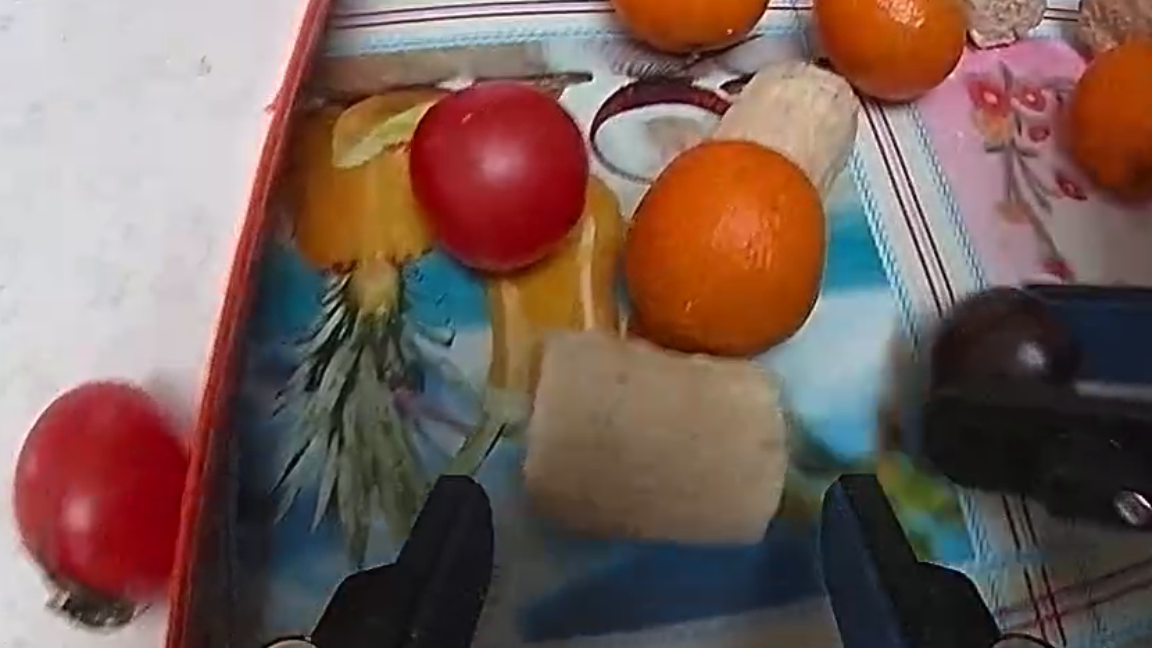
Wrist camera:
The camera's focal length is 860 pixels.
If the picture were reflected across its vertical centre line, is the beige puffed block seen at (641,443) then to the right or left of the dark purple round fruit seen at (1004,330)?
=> Right.
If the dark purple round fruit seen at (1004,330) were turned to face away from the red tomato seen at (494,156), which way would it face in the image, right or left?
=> Right.
